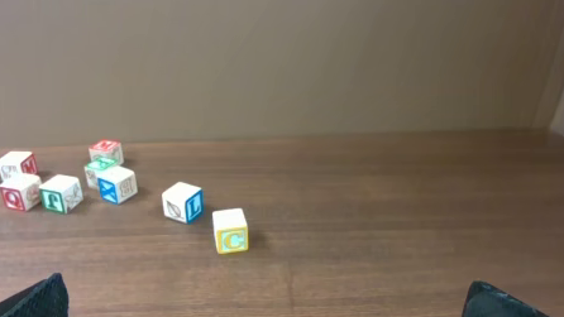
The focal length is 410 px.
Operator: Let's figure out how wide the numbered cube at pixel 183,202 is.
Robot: roughly 4.1 centimeters
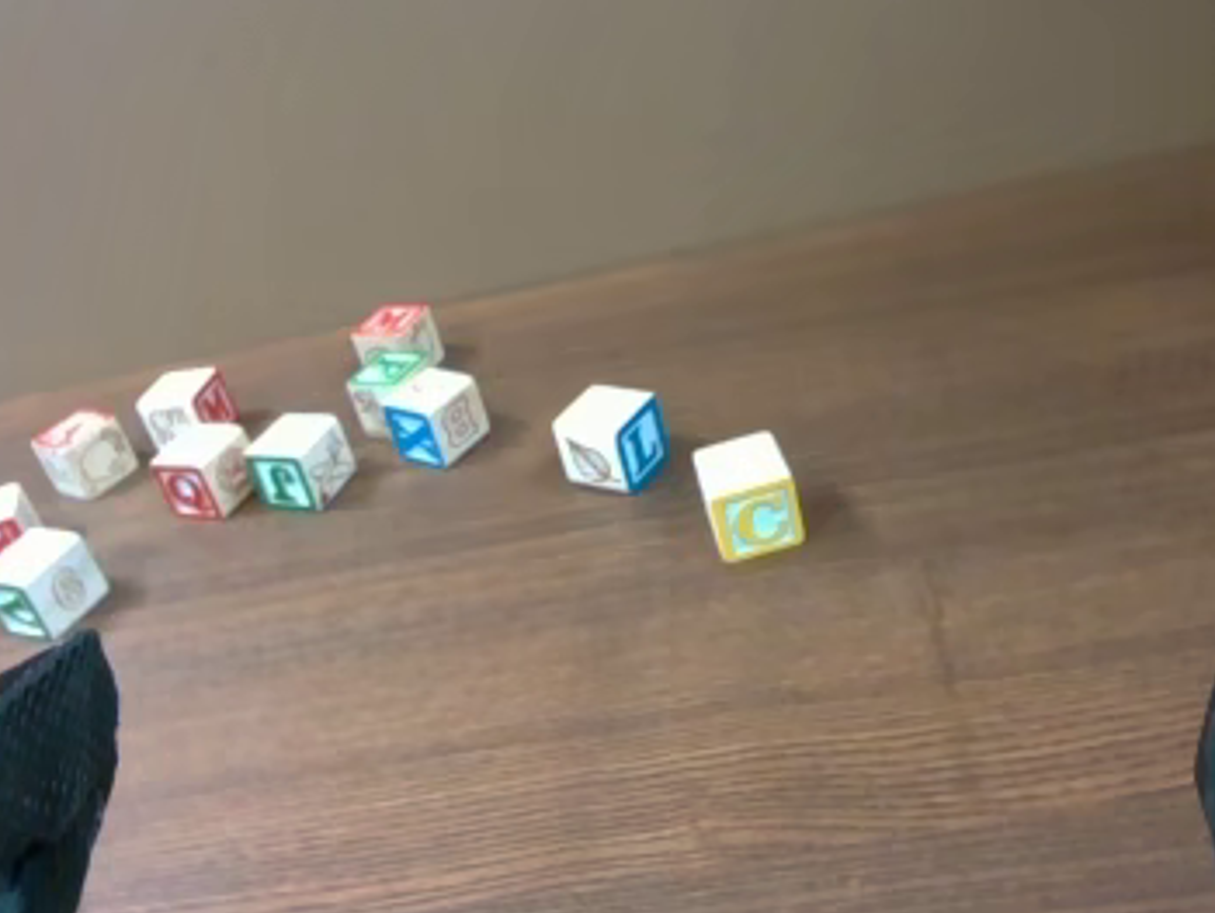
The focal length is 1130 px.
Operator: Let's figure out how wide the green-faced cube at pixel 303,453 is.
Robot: roughly 4.3 centimeters
